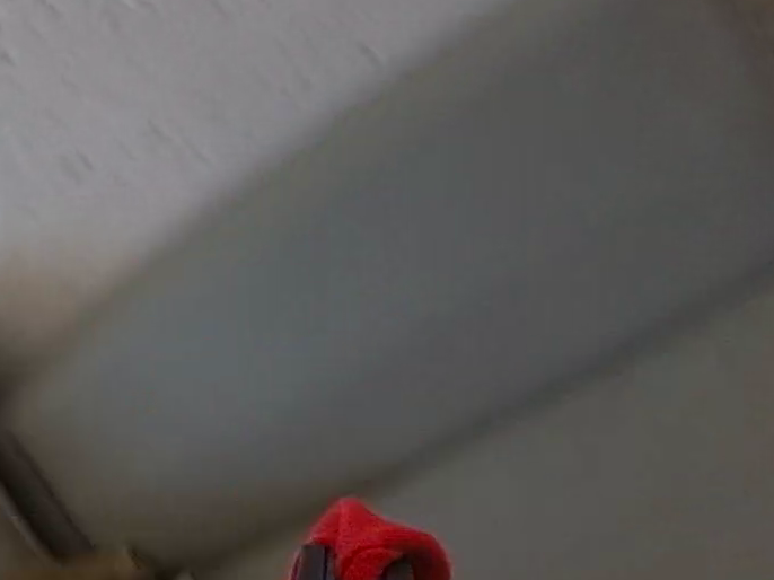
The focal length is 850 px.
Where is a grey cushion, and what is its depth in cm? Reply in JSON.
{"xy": [613, 154], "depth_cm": 57.9}
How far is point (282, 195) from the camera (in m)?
0.701
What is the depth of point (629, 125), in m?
0.566
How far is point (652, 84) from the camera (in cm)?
54.8
